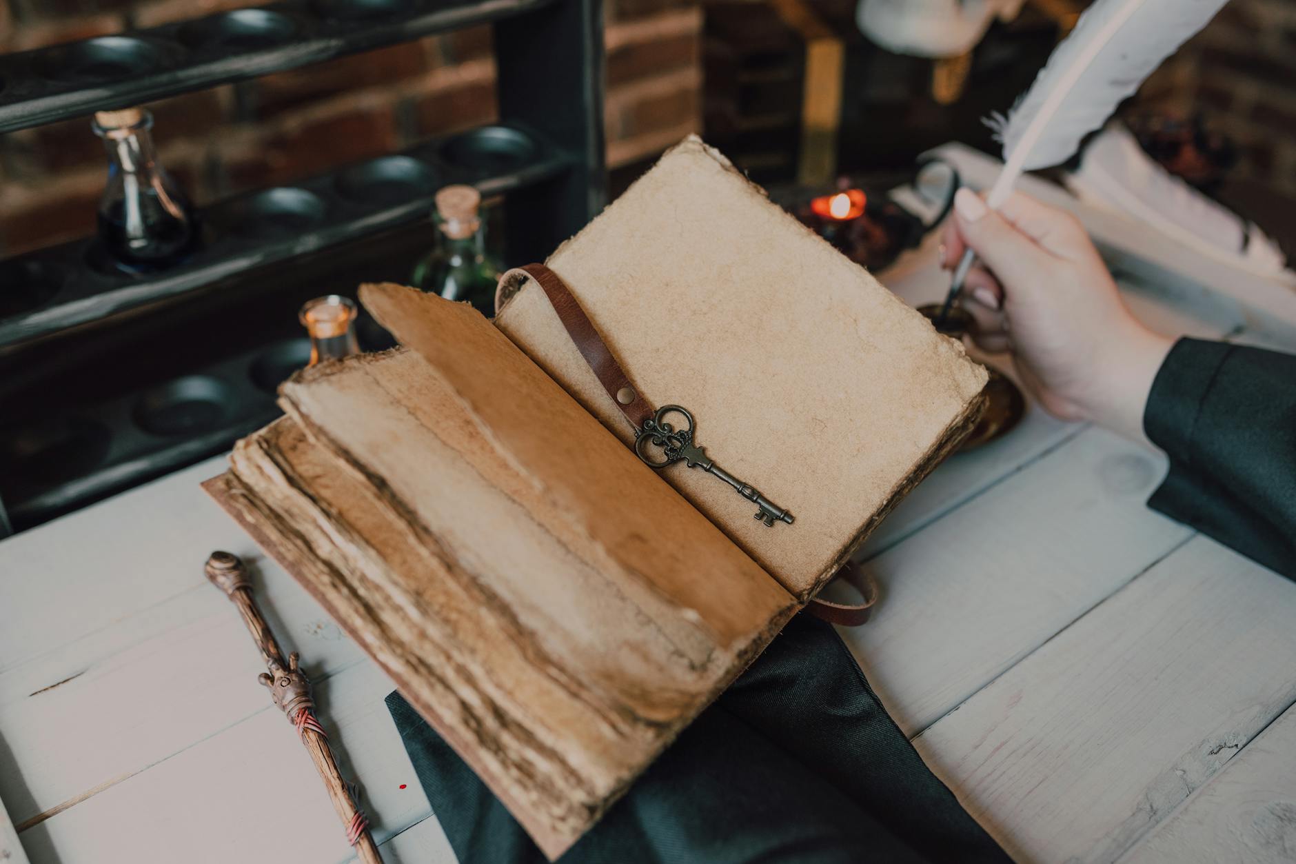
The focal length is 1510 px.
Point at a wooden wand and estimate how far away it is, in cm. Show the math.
Location: (294, 700)
Opposite edges: (219, 551), (375, 863)
Size in pixels = √((375 − 219)² + (863 − 551)²) = 349 px
True size ≈ 14.7 cm
Distance = focal length × true size / size in pixels = 1510 × 14.7 / 349 = 63.6 cm
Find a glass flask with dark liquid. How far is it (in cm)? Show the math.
Location: (140, 197)
Opposite edges: (118, 112), (160, 269)
Size in pixels = √((160 − 118)² + (269 − 112)²) = 163 px
True size ≈ 8.3 cm
Distance = focal length × true size / size in pixels = 1510 × 8.3 / 163 = 76.9 cm
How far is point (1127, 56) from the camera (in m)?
0.768
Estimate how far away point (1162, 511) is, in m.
0.760
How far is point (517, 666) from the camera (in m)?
0.564
